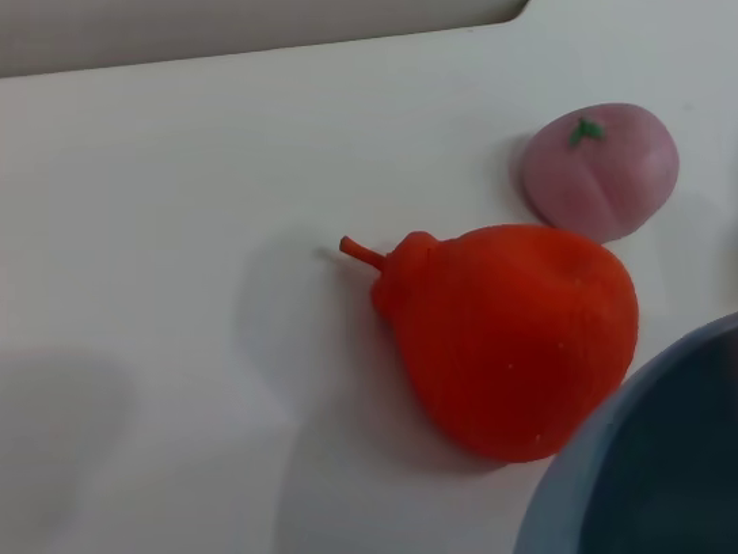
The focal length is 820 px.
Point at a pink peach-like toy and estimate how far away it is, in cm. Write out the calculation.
Position in the image: (598, 169)
Endpoints: (552, 122), (648, 218)
Size in pixels = √((648 - 552)² + (218 - 122)²) = 136 px
Real size ≈ 6.0 cm
Depth = focal length · real size / size in pixels = 820 · 6.0 / 136 = 36.2 cm
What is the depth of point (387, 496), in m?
0.272
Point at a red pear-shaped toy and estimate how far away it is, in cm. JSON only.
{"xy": [506, 337], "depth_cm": 25.8}
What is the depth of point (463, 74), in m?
0.419
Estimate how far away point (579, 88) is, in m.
0.448
